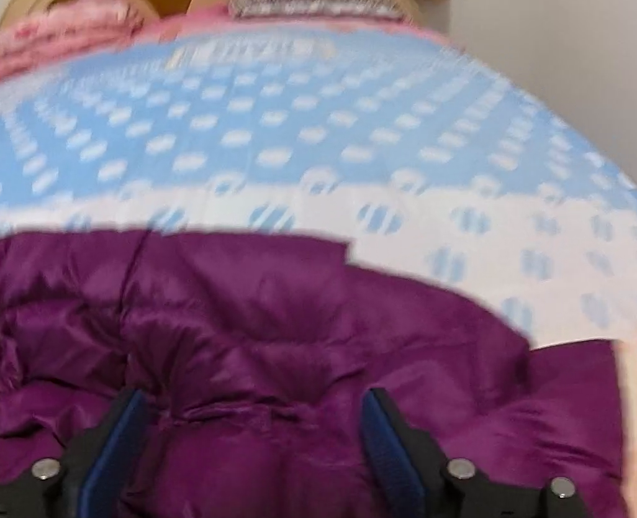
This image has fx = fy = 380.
* **distant one of the spot at (x=79, y=468), the spot at (x=120, y=163):** The spot at (x=120, y=163)
* **the spot at (x=533, y=194) camera range:** 30.1 cm
* **camera range to the spot at (x=334, y=365):** 14.5 cm
* **the spot at (x=454, y=230) distance to camera:** 25.3 cm
* **the spot at (x=282, y=49) distance to camera:** 62.9 cm
* **the spot at (x=541, y=199) observed depth:** 29.5 cm
